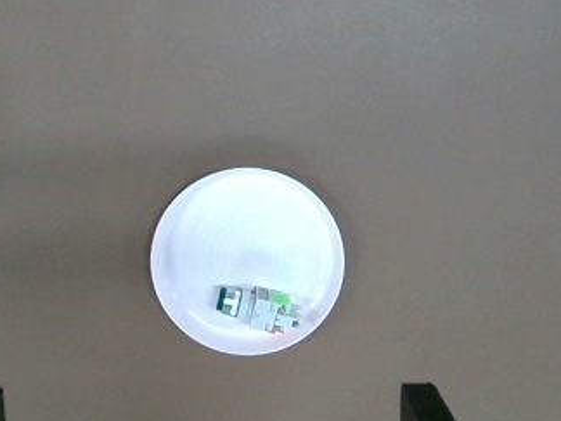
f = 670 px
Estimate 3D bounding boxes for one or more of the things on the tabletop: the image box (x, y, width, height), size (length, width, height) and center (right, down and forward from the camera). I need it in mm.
1. white round plate: [151, 168, 194, 187], [179, 179, 17], [-32, 49, 654] mm

